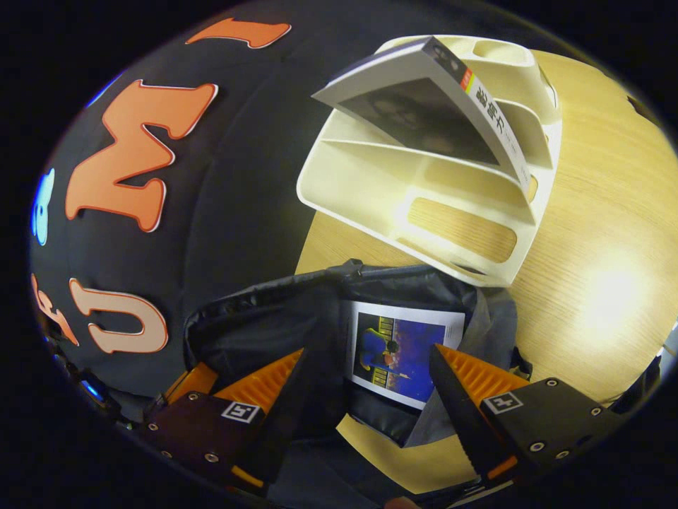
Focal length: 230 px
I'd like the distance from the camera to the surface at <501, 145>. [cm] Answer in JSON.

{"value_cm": 13}

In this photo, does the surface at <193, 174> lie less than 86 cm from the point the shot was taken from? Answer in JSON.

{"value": true}

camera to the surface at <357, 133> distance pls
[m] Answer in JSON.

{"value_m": 0.25}

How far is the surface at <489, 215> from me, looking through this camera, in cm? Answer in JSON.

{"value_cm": 23}

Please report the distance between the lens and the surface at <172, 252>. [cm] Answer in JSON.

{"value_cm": 42}

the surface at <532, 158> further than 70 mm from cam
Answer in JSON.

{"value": true}

